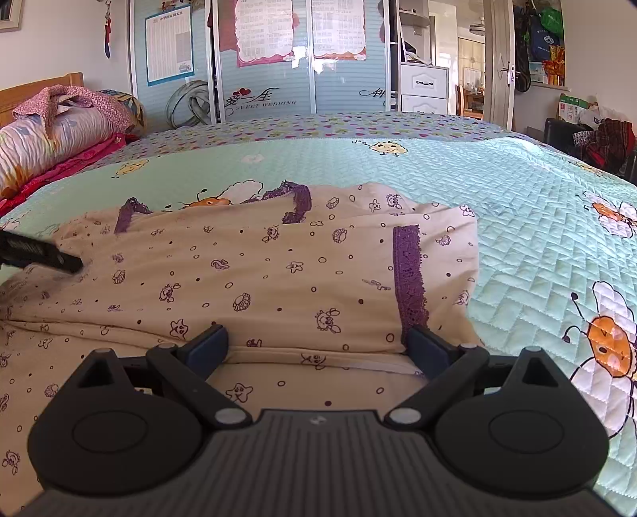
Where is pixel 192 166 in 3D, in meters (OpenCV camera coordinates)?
(-0.236, -0.174, 0.493)

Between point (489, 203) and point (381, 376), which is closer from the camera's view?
point (381, 376)

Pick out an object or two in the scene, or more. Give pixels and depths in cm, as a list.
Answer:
- bed [537, 222]: 25.8 cm

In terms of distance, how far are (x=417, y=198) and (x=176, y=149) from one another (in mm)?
704

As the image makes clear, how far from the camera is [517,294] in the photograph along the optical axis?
166 millimetres

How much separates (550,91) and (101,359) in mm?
2734

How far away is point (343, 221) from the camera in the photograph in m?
0.239

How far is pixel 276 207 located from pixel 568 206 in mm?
384

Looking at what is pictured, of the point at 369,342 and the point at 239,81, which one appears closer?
the point at 369,342

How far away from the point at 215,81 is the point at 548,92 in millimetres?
2583

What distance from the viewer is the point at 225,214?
275 millimetres

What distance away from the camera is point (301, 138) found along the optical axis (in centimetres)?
67.8

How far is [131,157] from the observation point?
739 millimetres

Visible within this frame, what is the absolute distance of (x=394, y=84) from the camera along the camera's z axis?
1844mm

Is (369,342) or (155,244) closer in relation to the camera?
(369,342)

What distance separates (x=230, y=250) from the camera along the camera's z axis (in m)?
0.217

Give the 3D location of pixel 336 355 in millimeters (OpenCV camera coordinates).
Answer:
(7, 44, 134)

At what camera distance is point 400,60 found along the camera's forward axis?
1.711 metres
